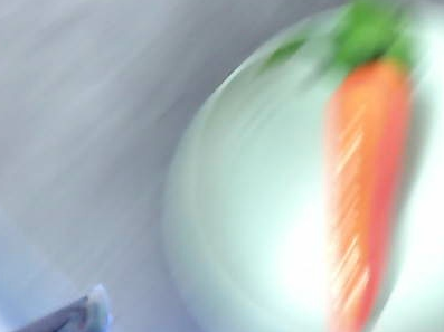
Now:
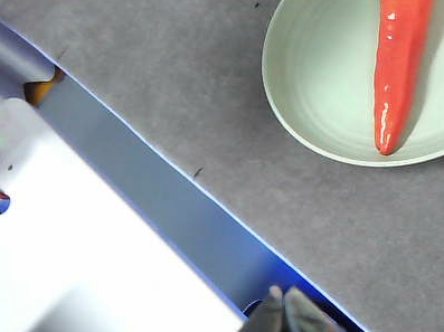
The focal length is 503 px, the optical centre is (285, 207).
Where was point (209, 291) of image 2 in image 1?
out of view
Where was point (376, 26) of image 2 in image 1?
[330, 146]
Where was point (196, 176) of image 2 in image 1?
out of view
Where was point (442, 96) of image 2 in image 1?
[423, 259]
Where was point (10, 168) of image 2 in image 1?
out of view
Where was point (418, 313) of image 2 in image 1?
out of view
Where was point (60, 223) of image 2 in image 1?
out of view
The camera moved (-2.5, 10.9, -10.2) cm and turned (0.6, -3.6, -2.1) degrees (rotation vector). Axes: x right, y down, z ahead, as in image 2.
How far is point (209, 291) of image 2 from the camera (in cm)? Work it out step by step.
In image 1: out of view, so can't triangulate
Depth by eye ≈ 36.9 cm
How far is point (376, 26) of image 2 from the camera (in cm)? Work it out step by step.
In image 1: (330, 146)
Lens distortion: small
With the camera's turn undone = (330, 146) rotated by (-0.6, 3.6, 2.1) degrees = (364, 153)
Disparity in y = 153 - 26 = 127 px
Pixels from centre = 153 - 207 = -54 px
Depth = (focal length * move down - pixels from centre * move ahead) / disparity = (503 * 10.9 - (-54) * (-10.2)) / 127 = (5482.7 - 550.8) / 127 = 4931.9 / 127 = 38.8 cm
